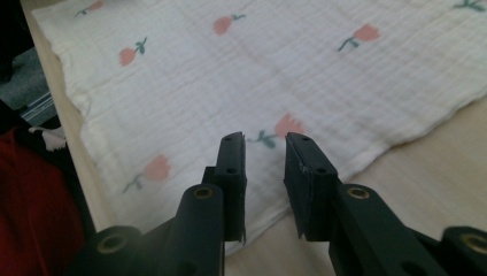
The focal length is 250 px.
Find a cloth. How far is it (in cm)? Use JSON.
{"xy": [230, 75], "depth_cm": 17.2}
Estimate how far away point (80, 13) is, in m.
0.25
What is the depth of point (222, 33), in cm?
19.2
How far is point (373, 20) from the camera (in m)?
0.17
